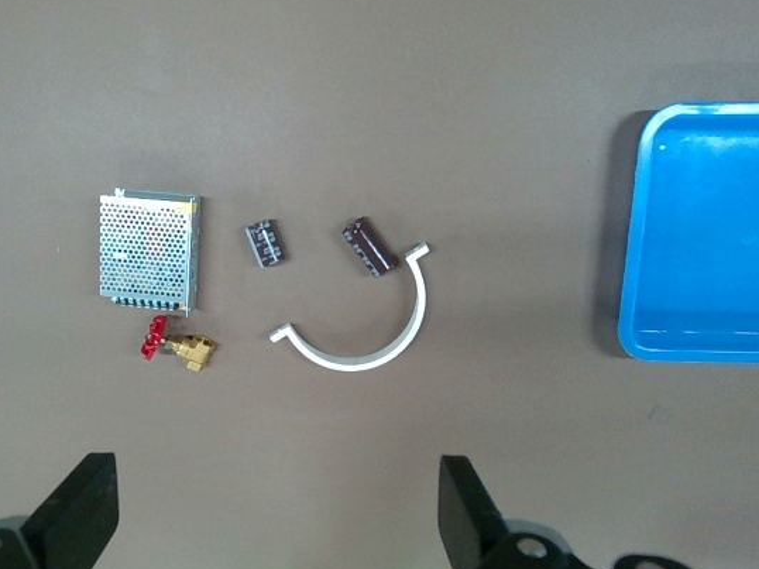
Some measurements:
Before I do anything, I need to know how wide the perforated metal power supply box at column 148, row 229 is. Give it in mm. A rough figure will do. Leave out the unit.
105
